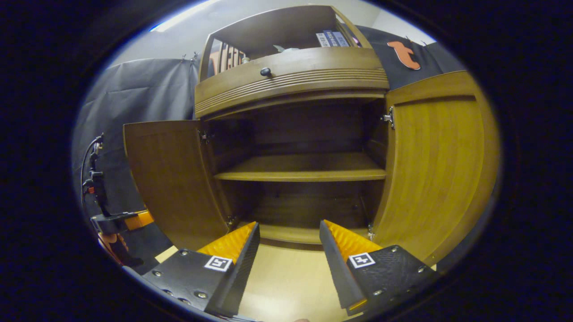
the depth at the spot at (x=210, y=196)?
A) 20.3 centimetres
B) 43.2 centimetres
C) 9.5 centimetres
B
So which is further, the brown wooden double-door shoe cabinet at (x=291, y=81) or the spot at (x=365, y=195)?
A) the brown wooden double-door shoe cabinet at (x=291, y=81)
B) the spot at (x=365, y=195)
B
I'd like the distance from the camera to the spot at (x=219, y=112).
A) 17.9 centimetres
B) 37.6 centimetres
B
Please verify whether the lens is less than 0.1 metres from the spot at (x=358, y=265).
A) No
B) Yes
B
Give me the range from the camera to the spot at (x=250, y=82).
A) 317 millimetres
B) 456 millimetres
A
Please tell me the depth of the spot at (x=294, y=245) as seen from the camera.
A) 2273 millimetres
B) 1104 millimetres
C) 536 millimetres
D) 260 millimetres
C
